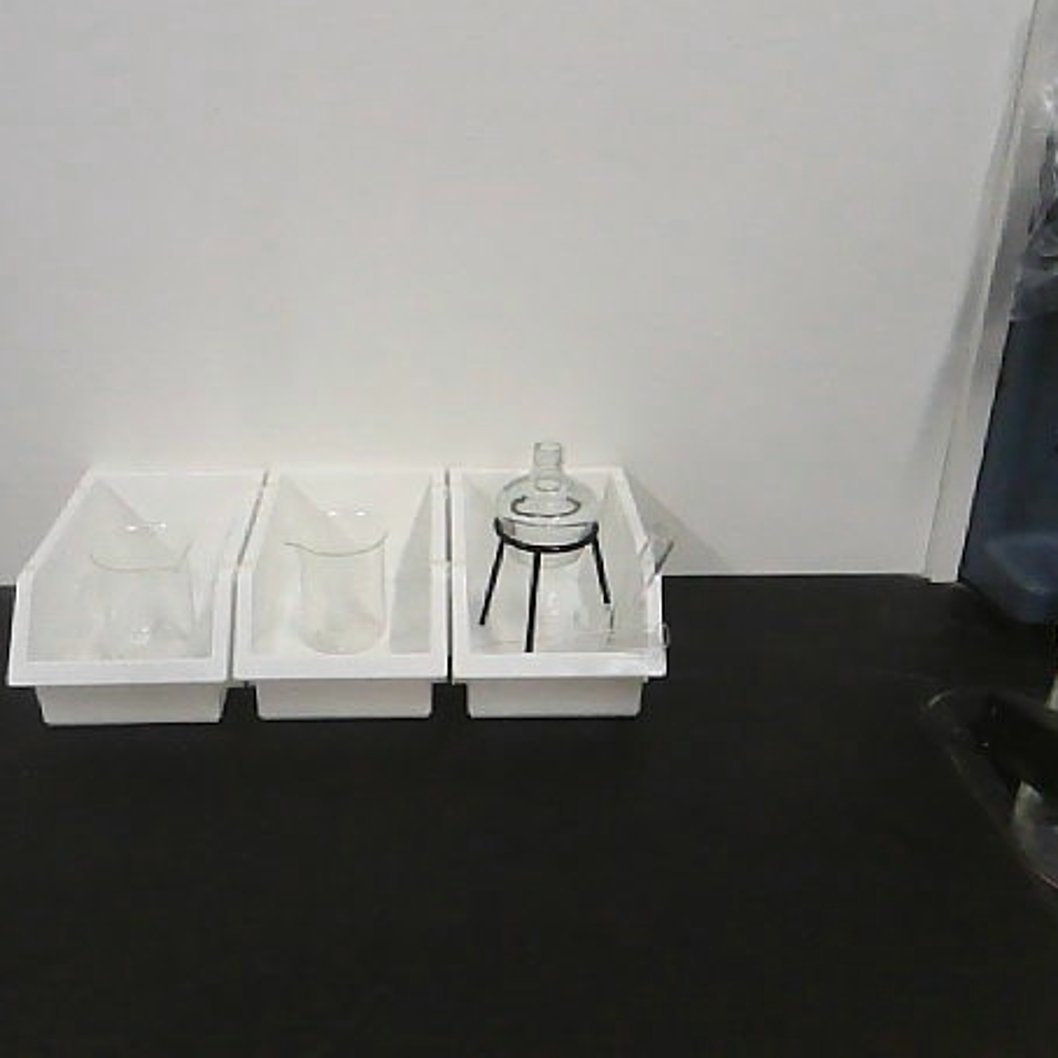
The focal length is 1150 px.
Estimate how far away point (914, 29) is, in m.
0.88
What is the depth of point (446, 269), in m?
0.94
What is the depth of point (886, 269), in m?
0.96
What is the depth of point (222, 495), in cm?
100.2
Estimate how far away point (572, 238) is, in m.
0.94
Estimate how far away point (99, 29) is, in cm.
86.9
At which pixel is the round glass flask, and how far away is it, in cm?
(544, 527), 89.4 cm
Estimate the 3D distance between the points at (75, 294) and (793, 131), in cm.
59.7
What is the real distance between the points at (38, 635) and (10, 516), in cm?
23.3
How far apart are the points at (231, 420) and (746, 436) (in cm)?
44.7
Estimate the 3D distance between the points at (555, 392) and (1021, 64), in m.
0.44
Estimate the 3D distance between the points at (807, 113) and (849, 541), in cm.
38.4
